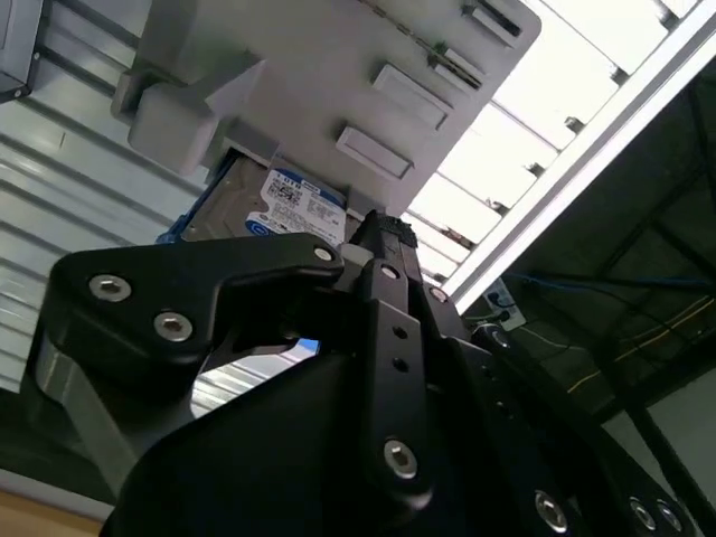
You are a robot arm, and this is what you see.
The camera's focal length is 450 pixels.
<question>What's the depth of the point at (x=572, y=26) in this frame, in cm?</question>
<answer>28.6 cm</answer>
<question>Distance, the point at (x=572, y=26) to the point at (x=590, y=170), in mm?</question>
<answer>105 mm</answer>
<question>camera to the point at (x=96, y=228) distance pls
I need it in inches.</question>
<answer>14.7 in</answer>
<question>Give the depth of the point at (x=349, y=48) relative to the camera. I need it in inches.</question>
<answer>11.3 in</answer>
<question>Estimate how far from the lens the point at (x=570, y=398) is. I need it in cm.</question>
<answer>10.7 cm</answer>
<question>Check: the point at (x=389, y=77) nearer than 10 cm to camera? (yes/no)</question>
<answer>no</answer>
